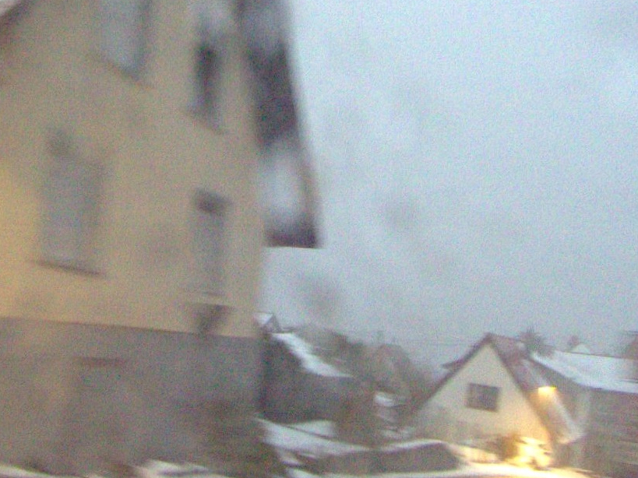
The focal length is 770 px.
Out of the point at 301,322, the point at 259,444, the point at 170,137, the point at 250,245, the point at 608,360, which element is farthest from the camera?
the point at 301,322

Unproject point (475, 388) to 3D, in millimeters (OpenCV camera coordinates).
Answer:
(8426, 7938, 43161)

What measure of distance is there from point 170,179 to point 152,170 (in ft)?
1.80

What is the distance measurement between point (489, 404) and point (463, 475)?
17839 millimetres

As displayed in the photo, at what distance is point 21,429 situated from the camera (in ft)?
29.7

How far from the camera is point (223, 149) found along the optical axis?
13.9 m

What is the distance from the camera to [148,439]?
11868mm

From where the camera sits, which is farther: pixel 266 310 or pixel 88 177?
pixel 266 310

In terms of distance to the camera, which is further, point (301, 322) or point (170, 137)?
point (301, 322)

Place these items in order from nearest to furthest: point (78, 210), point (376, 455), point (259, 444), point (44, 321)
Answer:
point (44, 321)
point (78, 210)
point (259, 444)
point (376, 455)

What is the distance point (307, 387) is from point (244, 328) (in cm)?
833

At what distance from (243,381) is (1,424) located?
21.8ft

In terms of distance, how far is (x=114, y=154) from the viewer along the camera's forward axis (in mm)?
10802

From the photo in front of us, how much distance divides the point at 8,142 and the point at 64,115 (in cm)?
107

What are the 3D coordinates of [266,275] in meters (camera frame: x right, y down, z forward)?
(-1.13, 0.74, 16.00)

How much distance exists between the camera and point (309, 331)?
2658 cm

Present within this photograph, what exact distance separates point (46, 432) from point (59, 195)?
119 inches

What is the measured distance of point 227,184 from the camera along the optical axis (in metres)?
14.2

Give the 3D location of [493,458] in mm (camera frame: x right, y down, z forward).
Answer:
(7513, 9289, 34240)

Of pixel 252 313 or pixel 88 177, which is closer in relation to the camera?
pixel 88 177

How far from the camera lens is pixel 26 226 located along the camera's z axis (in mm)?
9102

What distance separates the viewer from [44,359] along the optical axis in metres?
9.40

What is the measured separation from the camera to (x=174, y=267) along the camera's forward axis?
1255 centimetres
